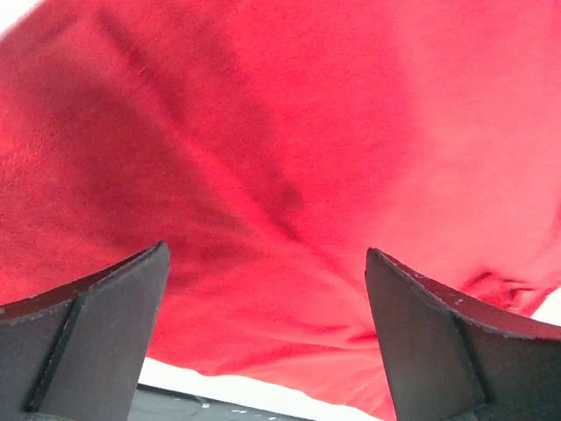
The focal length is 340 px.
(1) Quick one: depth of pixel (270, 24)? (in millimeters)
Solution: 140 millimeters or so.
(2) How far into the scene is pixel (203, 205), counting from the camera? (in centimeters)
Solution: The camera is 17.8 centimeters from pixel (203, 205).
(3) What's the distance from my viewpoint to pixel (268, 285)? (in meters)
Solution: Around 0.236 meters.
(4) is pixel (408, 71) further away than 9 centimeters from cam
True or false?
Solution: true
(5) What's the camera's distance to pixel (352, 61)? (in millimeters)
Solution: It's 164 millimeters away.
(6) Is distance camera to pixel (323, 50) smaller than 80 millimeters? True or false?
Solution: false
